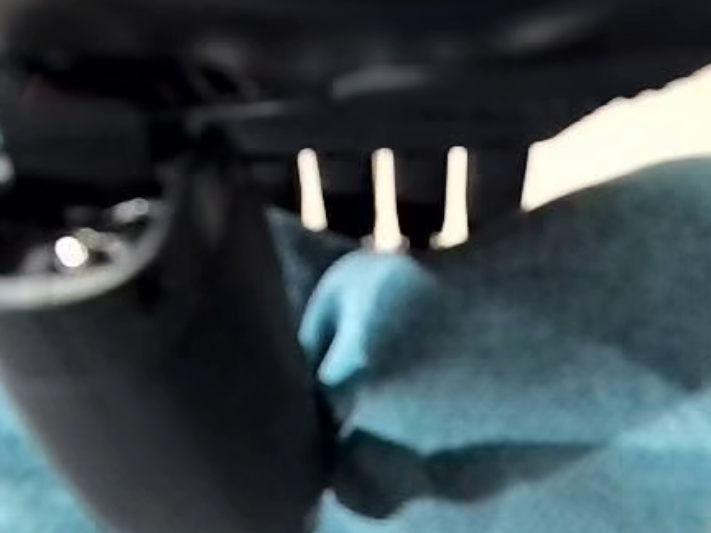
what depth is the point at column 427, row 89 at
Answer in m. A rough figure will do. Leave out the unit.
0.06
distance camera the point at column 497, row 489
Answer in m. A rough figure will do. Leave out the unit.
0.10
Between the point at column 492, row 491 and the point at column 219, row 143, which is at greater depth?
point at column 492, row 491
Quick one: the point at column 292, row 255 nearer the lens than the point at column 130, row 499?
no
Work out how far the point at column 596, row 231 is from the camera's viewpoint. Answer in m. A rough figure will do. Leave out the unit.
0.09
